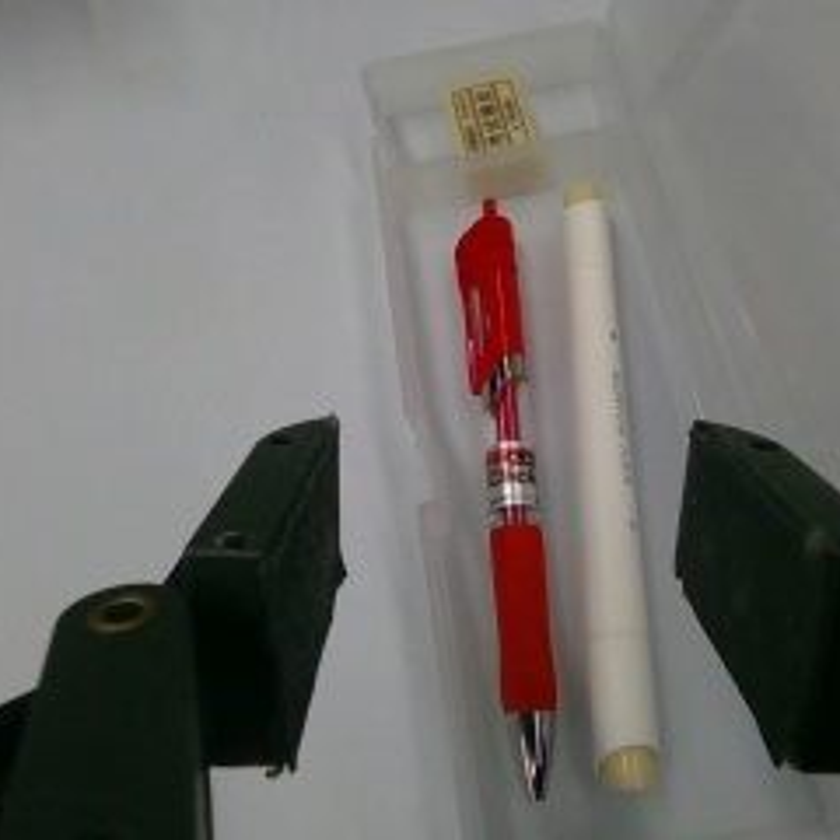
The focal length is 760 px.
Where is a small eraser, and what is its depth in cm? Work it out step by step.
Location: (491, 117)
Edges: (460, 147), (534, 126)
Size in pixels = √((534 - 460)² + (147 - 126)²) = 77 px
Physical size ≈ 2.2 cm
Depth = focal length · physical size / size in pixels = 760 · 2.2 / 77 = 21.7 cm
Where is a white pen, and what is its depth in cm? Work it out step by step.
Location: (607, 474)
Edges: (580, 187), (630, 790)
Size in pixels = √((630 - 580)² + (790 - 187)²) = 605 px
Physical size ≈ 14.4 cm
Depth = focal length · physical size / size in pixels = 760 · 14.4 / 605 = 18.1 cm
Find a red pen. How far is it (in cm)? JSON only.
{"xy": [509, 474], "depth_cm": 17.0}
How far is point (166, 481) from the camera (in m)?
0.194
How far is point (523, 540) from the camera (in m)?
0.164
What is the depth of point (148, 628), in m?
0.065
